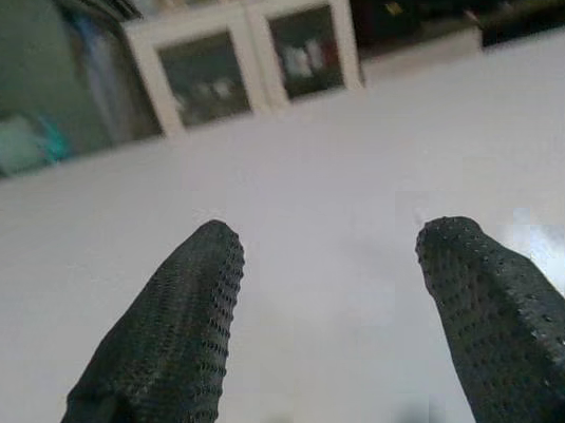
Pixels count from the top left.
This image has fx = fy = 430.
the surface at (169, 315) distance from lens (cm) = 6.8
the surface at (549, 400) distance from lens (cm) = 5.8
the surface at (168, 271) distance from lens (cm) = 7.8
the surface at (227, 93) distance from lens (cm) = 116.3
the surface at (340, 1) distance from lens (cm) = 113.6
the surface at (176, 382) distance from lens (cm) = 6.3
